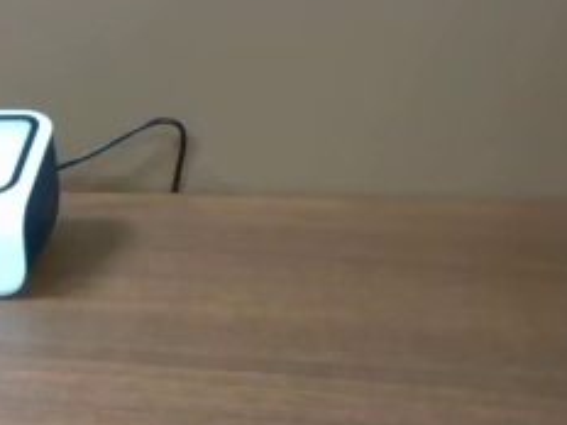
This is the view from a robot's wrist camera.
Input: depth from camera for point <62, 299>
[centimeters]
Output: about 49.5cm
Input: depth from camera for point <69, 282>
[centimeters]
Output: about 51.4cm
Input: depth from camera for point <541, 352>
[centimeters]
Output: about 44.1cm
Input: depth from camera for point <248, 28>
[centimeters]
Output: about 58.4cm
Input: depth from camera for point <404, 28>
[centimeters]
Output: about 57.6cm
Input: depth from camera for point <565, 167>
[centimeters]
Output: about 61.4cm
